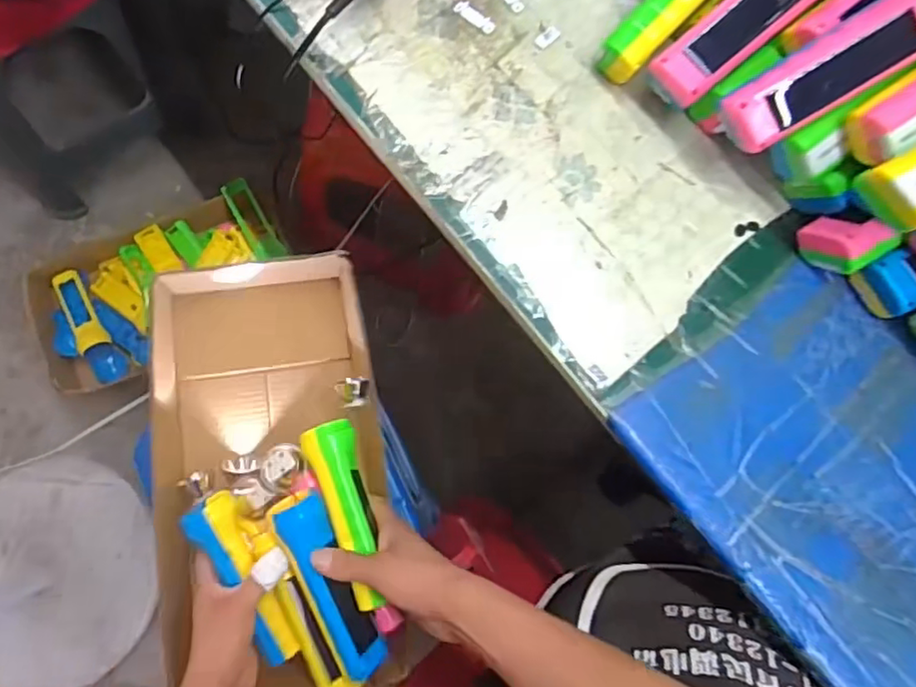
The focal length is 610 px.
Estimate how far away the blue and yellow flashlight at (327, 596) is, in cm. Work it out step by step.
Opposite edges: (290, 501), (370, 678)
True span ~ 16.7 cm
Span in the image = sqrt((370 - 290)**2 + (678 - 501)**2) = 194 px
Distance from the camera = focal length * true span / span in the image = 610 * 16.7 / 194 = 52.5 cm
